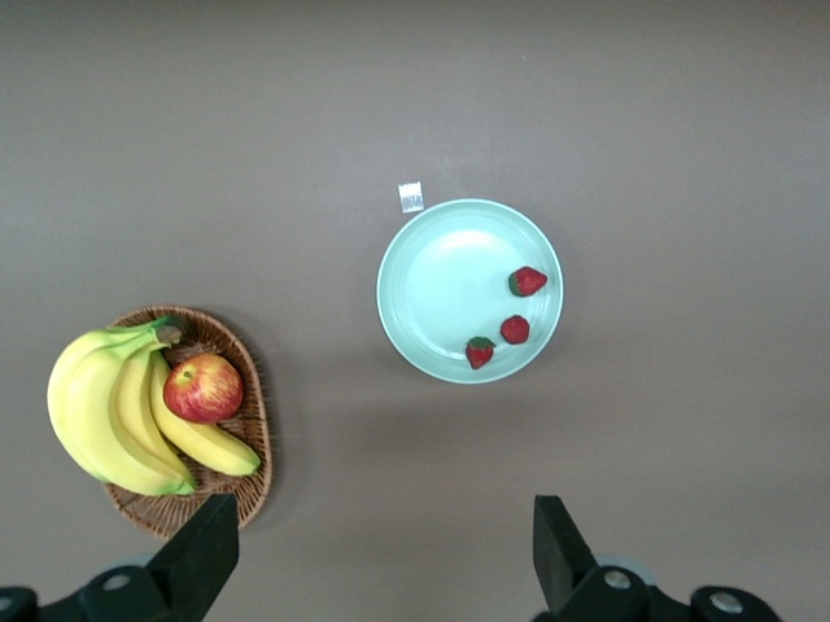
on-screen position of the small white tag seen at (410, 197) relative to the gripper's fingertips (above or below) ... above
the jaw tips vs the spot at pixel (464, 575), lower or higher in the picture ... higher
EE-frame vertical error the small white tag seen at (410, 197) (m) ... 0.158 up
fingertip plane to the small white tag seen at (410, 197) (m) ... 0.402
